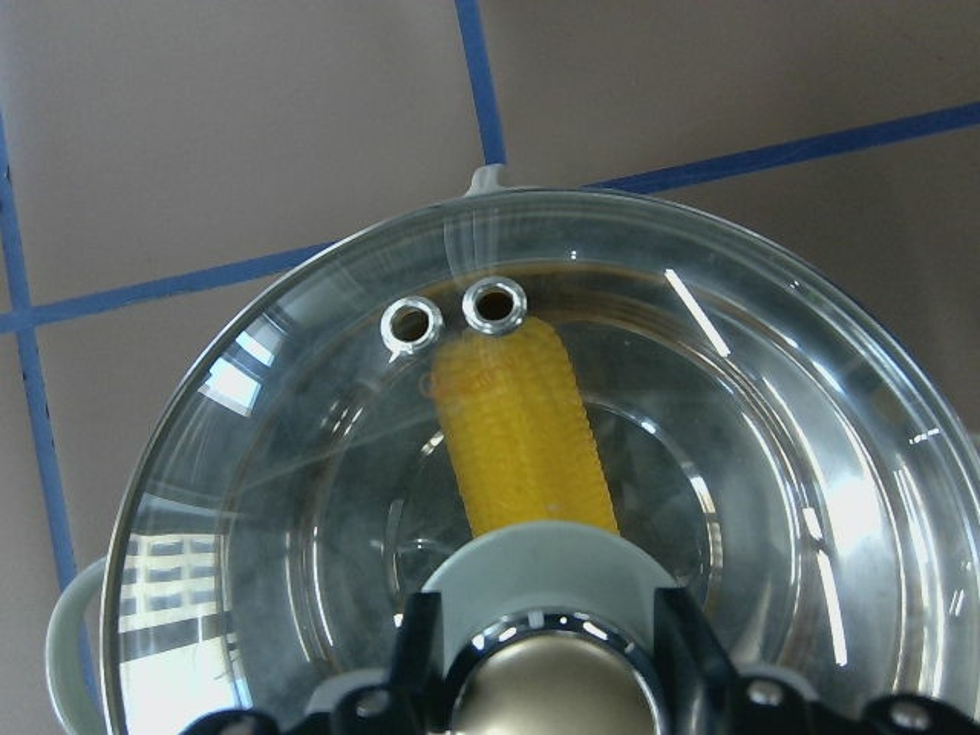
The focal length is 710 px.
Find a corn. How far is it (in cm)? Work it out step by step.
Location: (506, 391)
Endpoints: (450, 457), (587, 418)
Size in the image = sqrt((587 - 450)**2 + (457 - 418)**2) = 142 px
Actual size ~ 4.9 cm
Depth = focal length * actual size / size in the image = 710 * 4.9 / 142 = 24.5 cm
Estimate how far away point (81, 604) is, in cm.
21.9
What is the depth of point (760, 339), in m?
0.22
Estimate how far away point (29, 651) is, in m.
0.34
